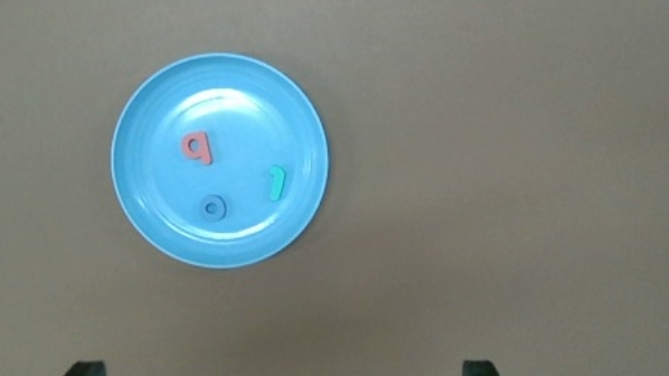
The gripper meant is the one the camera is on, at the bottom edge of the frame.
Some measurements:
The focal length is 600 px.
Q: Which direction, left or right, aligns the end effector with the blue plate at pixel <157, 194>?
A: left
